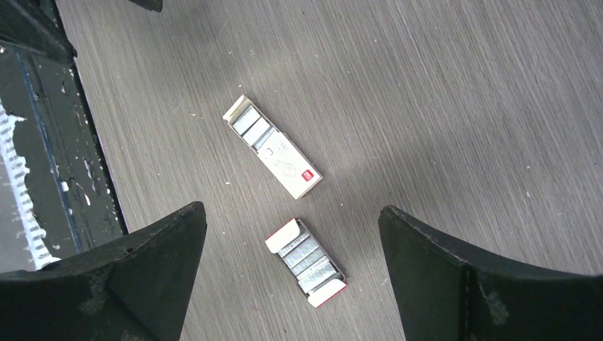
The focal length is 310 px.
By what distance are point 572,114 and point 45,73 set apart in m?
0.519

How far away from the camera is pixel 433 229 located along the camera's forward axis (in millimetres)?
105

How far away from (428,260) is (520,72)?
23.1cm

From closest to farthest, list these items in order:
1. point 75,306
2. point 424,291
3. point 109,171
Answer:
point 75,306 < point 424,291 < point 109,171

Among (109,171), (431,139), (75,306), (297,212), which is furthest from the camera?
(109,171)

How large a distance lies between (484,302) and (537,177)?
23.3 cm

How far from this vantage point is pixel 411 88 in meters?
0.263

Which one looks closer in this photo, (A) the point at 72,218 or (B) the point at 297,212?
(B) the point at 297,212

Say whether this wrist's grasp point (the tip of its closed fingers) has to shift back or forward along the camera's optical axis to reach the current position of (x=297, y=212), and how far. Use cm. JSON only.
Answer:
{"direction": "forward", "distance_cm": 13.8}

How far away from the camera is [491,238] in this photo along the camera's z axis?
0.823 feet

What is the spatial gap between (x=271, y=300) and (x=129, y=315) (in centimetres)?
22.9

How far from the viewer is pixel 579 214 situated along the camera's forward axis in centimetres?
23.7

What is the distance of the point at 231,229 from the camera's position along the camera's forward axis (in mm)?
302

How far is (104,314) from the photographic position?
0.071 metres

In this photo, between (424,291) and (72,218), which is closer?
(424,291)

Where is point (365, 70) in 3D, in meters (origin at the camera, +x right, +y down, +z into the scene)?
(0.060, -0.091, 0.271)

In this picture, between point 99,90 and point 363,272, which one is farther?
point 99,90

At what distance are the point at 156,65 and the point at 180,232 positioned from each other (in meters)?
0.262

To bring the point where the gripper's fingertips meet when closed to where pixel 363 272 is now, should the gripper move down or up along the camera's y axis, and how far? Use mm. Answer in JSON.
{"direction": "down", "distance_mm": 70}

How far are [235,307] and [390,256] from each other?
0.221 meters

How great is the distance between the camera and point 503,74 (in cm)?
24.7

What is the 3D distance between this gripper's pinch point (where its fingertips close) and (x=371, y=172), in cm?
14.1

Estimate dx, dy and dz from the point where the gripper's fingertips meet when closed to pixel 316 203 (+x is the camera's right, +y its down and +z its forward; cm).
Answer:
(2.0, 0.9, 13.3)

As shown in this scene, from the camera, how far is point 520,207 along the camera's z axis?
246mm

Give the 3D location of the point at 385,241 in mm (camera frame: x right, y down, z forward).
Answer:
(40, 31, 141)

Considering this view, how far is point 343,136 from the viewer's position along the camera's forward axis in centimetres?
27.6

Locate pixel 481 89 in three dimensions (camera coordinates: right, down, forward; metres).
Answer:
(0.151, -0.069, 0.251)
